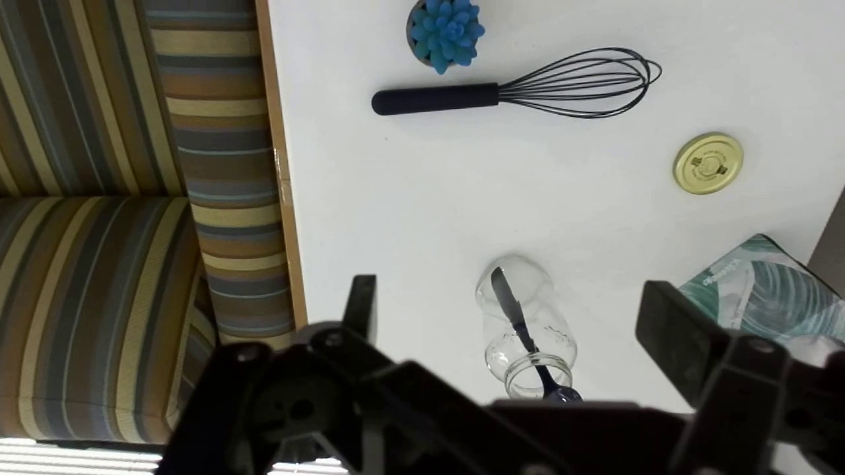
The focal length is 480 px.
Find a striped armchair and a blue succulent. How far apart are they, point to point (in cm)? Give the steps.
Striped armchair: at (145, 262), depth ≈ 68.5 cm
Blue succulent: at (447, 30), depth ≈ 38.9 cm
Offset in the image plane ≈ 45.8 cm
Depth offset = 68.5 - 38.9 = 29.6 cm
Total distance = √(offset in the image plane² + depth offset²) = √(45.8² + 29.6²) = 54.5 cm
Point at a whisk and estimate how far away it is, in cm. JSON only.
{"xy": [599, 80], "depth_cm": 48.0}
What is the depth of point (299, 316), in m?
0.634
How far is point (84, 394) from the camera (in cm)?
60.7
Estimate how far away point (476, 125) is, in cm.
50.2
